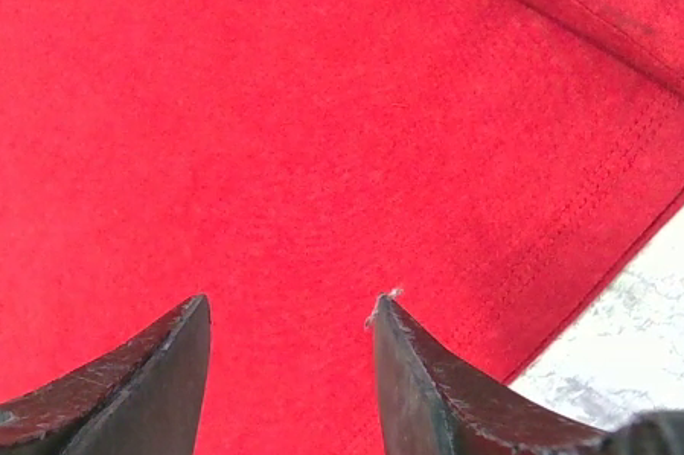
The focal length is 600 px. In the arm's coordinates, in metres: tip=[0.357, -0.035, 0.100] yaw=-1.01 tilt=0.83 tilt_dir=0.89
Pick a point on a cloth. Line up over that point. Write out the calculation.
Cloth: pixel (107, 96)
Where the gripper would land: (374, 263)
Gap right in the image ≈ -0.121 m
Gap up in the image ≈ 0.068 m
Image right, in the arm's axes = (cos(yaw), sin(yaw)) = (cos(-1.01), sin(-1.01)) = (0.532, -0.847)
Image up, in the arm's axes = (-sin(yaw), cos(yaw)) = (0.847, 0.532)
Move = gap right × image right + gap up × image up = -0.121 × (0.532, -0.847) + 0.068 × (0.847, 0.532) = (-0.007, 0.139) m
Target = tip + move = (0.357, -0.035) + (-0.007, 0.139) = (0.350, 0.104) m
Length of the move = √((-0.007)² + 0.139²) = 0.139 m
Already lined up (within 0.02 m)? 0.139 ≥ 0.02, so no
